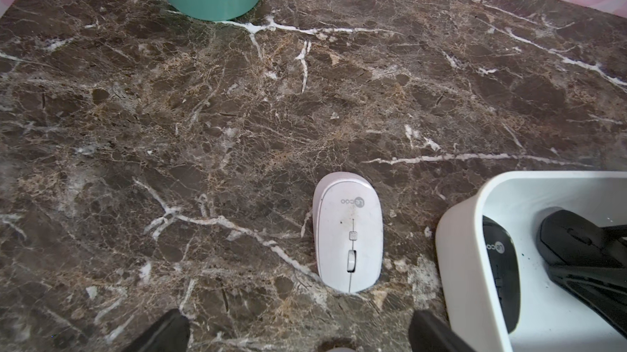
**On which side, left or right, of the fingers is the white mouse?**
right

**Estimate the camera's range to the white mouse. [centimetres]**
19.2 cm

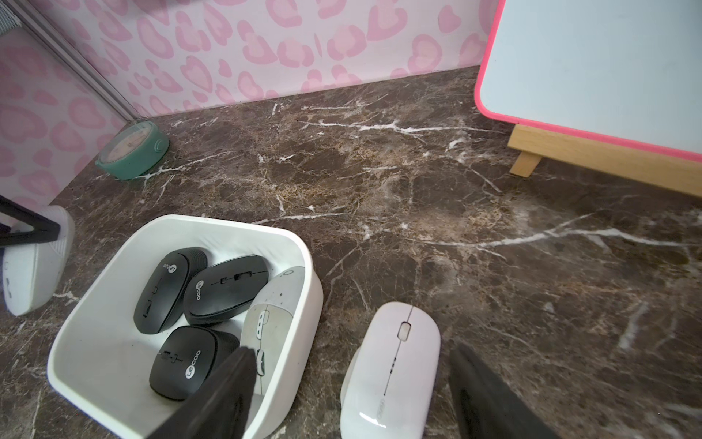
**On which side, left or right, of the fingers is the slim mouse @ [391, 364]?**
right

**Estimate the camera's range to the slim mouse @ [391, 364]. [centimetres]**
18.1 cm

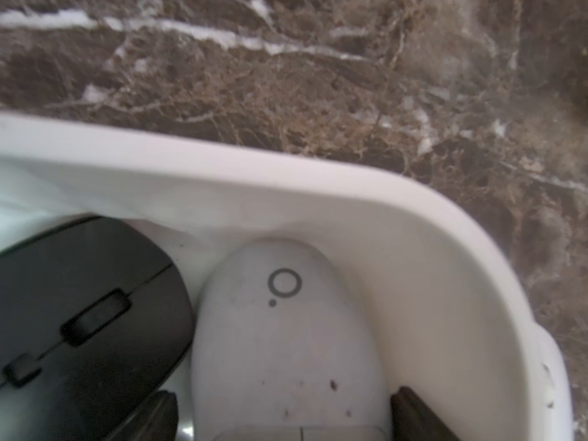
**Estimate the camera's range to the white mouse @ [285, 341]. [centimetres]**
7.9 cm

